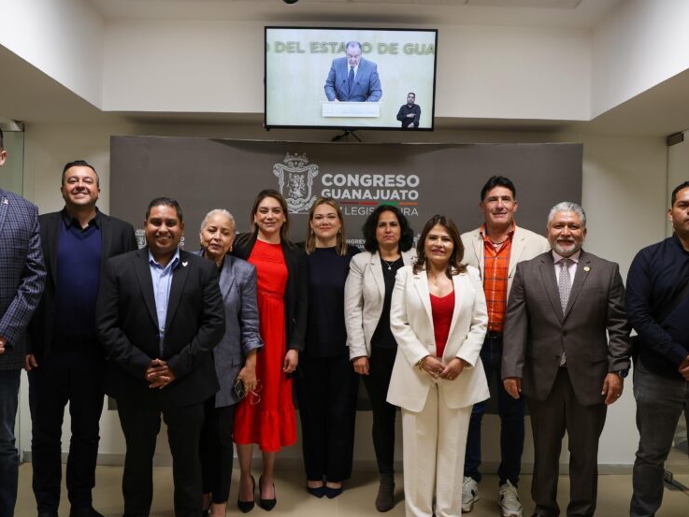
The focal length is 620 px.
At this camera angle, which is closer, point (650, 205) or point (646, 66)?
point (646, 66)

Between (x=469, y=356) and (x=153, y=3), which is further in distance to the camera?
(x=153, y=3)

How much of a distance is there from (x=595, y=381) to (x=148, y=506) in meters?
2.37

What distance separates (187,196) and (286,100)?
962mm

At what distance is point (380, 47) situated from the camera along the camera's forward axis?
13.6 ft

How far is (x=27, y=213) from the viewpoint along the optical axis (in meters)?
2.87

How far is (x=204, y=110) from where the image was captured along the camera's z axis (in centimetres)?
432

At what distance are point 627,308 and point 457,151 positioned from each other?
1709 mm

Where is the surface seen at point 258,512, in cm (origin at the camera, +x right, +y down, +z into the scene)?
(-51, 152, 366)

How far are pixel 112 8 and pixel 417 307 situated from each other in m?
2.85

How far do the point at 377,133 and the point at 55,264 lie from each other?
2.45 m

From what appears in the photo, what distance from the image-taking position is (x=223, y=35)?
4341 mm

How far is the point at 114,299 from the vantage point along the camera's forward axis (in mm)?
2871

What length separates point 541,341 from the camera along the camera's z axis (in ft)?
10.8

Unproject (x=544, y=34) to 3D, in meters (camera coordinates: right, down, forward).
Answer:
(1.40, -1.57, 4.42)

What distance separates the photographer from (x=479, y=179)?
14.5 feet

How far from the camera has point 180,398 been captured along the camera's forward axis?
293cm

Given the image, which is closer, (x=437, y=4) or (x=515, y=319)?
(x=515, y=319)

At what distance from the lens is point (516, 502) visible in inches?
145

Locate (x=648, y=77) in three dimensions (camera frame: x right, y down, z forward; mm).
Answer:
(1732, -1033, 3617)

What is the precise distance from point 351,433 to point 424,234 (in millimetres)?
1381
